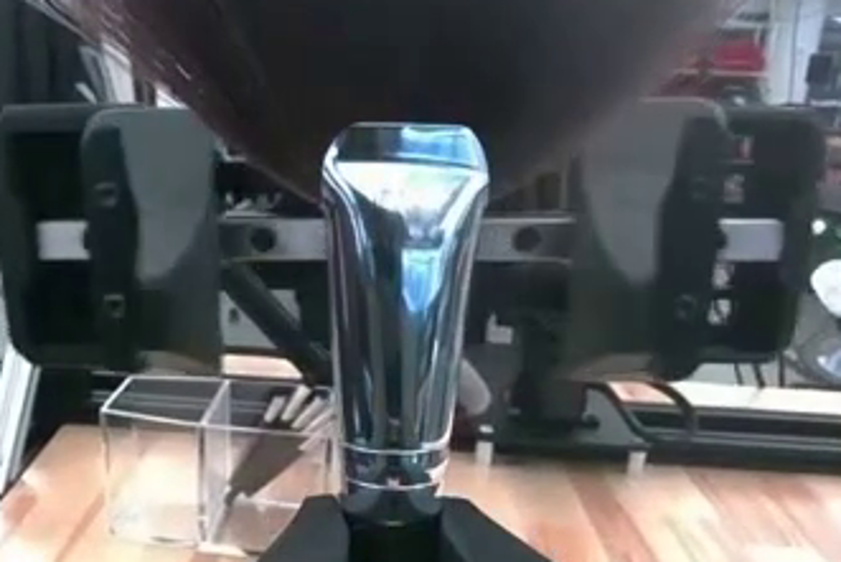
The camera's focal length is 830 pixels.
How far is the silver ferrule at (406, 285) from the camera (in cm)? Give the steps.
Real size ≈ 4.6 cm
Opposite edges: (406, 125), (406, 520)
Size in pixels = 520 − 125 = 395 px
Distance from the camera = focal length × real size ÷ size in pixels = 830 × 4.6 ÷ 395 = 9.7 cm
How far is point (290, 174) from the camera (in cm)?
10.5
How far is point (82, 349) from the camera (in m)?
0.186
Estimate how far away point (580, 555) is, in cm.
47.0
